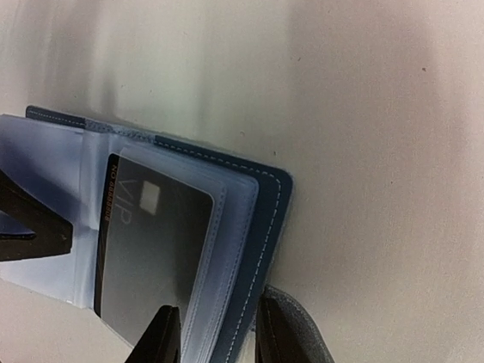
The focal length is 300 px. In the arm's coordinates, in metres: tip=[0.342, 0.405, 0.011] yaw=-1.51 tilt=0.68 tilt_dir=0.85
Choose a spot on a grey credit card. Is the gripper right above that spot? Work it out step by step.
Grey credit card: pixel (154, 244)
Going straight down, the gripper lands at: (215, 313)
Offset right in the picture ≈ -0.026 m
Offset up in the picture ≈ 0.024 m
Picture right, in the arm's axes = (cos(yaw), sin(yaw)) = (cos(-1.51), sin(-1.51)) = (0.061, -0.998)
Picture up, in the arm's axes = (-sin(yaw), cos(yaw)) = (0.998, 0.061)
Move = offset right * picture right + offset up * picture up = -0.026 * (0.061, -0.998) + 0.024 * (0.998, 0.061) = (0.022, 0.027) m
New position = tip + move = (0.342, 0.405) + (0.022, 0.027) = (0.364, 0.432) m
Length of the move = sqrt(0.022^2 + 0.027^2) = 0.035 m
Lined up (within 0.02 m)? 0.035 >= 0.02, so no
